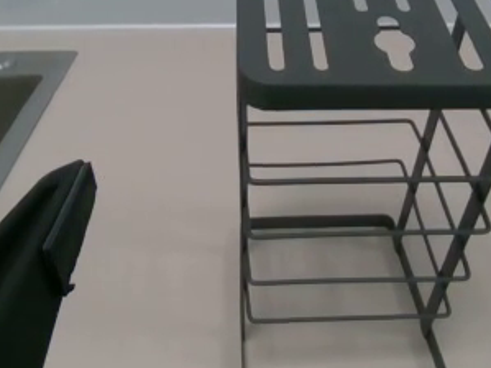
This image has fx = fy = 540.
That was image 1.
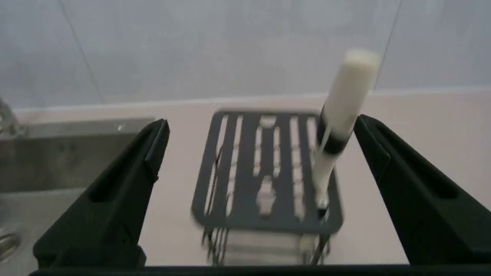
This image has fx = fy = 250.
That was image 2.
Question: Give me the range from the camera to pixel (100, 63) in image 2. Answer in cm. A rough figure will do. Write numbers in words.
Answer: sixty-two centimetres

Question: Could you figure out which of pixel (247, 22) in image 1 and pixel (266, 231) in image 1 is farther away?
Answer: pixel (266, 231) in image 1

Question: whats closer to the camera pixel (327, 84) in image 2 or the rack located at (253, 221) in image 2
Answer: the rack located at (253, 221) in image 2

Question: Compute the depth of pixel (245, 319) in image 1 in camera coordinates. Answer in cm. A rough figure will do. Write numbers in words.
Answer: thirty-three centimetres

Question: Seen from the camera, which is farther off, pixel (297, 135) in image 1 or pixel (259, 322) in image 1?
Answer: pixel (297, 135) in image 1

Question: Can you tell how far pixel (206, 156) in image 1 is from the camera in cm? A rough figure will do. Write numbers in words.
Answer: forty-seven centimetres

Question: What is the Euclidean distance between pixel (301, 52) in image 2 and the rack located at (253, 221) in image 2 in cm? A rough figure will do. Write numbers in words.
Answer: fifty-four centimetres

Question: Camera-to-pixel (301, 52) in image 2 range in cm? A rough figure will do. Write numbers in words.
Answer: sixty-two centimetres

